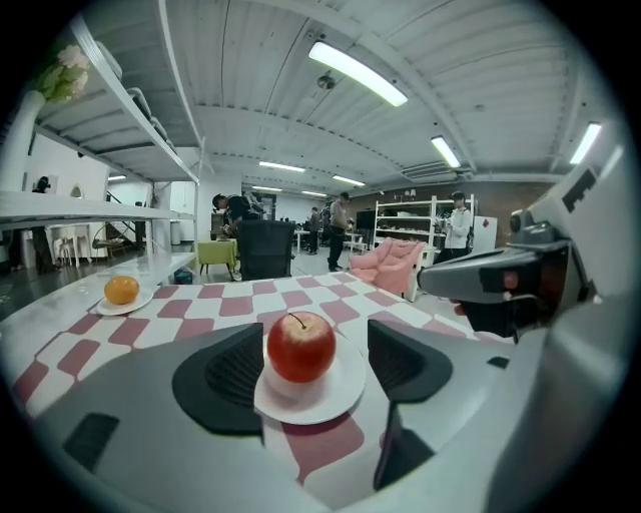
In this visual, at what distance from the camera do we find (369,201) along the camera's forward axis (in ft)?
18.39

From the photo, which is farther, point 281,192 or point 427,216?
point 281,192

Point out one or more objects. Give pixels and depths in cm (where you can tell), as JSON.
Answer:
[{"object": "orange", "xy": [121, 291]}, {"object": "small white plate", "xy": [324, 400]}, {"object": "red apple", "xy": [301, 347], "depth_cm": 13.6}]

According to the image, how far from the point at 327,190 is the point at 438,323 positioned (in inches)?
236.55

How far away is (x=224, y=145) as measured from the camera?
283.6 cm

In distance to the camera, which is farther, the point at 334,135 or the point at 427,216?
the point at 427,216

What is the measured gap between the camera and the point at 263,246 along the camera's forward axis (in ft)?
4.14

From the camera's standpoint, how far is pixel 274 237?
1.27 meters

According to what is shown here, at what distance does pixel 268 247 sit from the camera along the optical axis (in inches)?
50.64

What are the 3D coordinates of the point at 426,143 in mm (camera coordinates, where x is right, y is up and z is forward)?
(2229, 2305, 2373)

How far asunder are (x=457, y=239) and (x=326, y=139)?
9.711 ft

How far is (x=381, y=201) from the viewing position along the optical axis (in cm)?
525.7

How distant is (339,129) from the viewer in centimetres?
247.9

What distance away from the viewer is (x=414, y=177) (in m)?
3.93

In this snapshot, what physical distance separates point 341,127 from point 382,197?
3437 millimetres

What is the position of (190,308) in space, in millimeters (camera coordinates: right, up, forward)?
(-280, -119, 258)

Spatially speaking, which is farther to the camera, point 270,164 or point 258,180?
point 258,180

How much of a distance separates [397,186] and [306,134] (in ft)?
12.46
